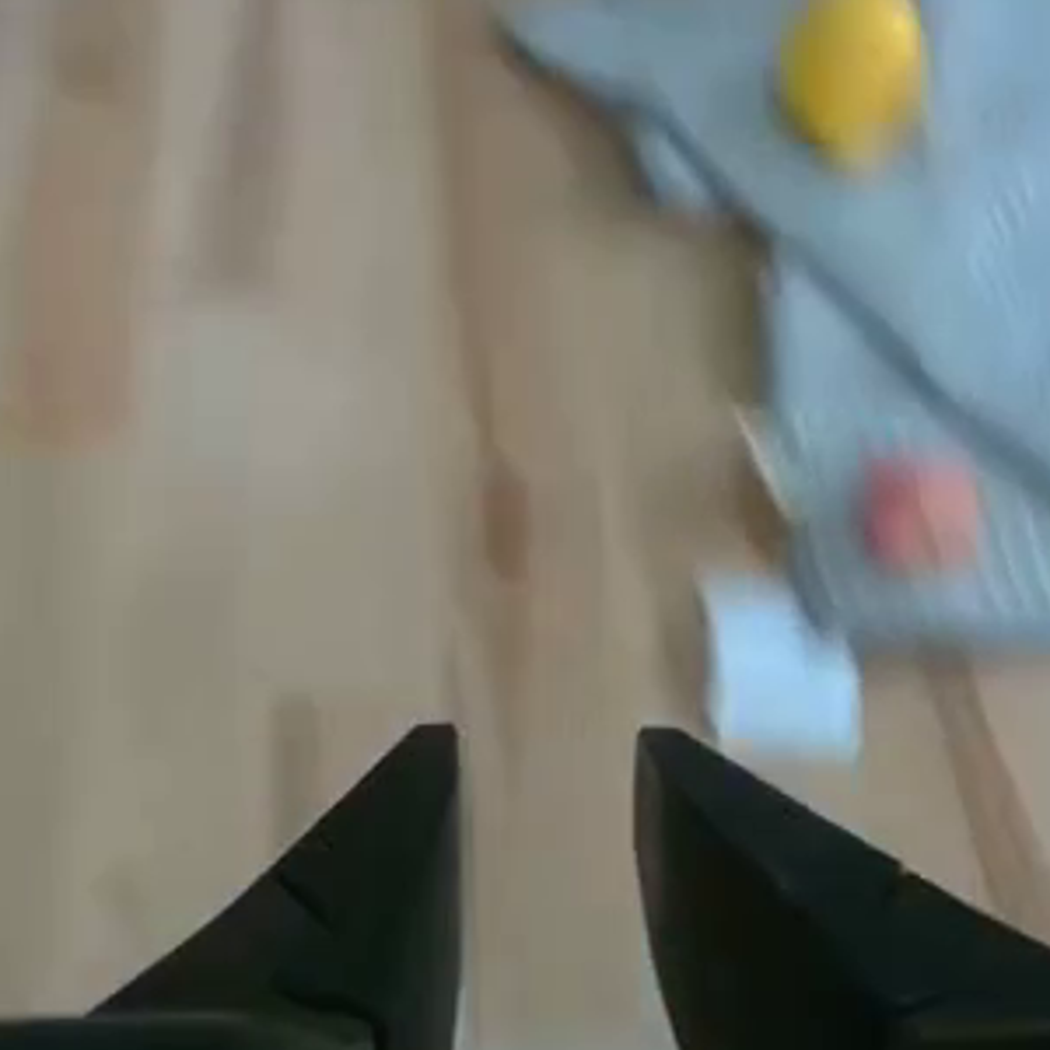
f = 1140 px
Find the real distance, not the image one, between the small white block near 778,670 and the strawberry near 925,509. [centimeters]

6

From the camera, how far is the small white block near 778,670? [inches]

11

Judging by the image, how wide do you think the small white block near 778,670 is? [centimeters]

4

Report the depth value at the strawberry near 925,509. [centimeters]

29

